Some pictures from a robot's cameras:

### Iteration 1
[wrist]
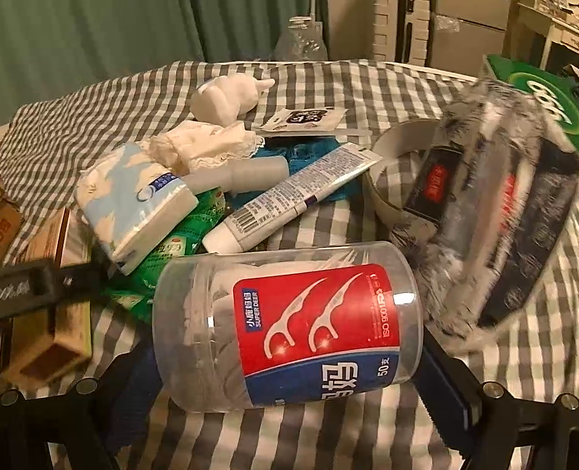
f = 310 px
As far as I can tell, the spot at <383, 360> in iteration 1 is 9 centimeters from the camera.
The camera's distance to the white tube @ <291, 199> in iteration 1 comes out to 16 centimeters.

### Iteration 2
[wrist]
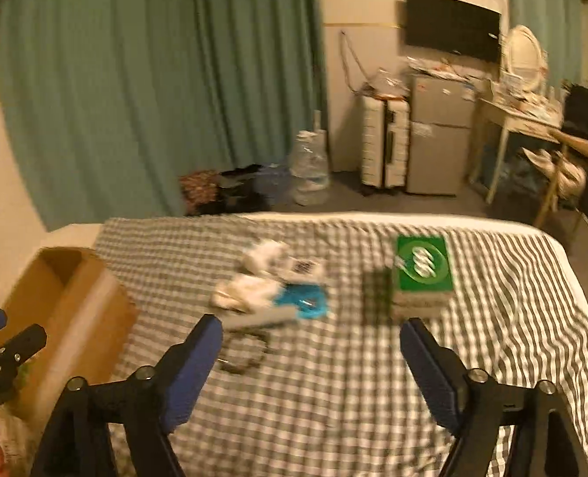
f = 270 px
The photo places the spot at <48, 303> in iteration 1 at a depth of 10 centimeters.
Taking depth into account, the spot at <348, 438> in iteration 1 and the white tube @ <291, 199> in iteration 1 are 12 centimeters apart.
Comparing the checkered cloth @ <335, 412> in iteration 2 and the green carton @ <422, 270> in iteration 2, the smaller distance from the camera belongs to the checkered cloth.
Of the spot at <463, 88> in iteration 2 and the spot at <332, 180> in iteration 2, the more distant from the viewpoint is the spot at <332, 180> in iteration 2.
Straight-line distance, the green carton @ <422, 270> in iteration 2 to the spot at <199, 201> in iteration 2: 165 centimeters.
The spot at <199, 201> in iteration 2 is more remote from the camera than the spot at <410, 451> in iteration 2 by 152 centimeters.
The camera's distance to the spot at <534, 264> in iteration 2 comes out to 34 centimeters.
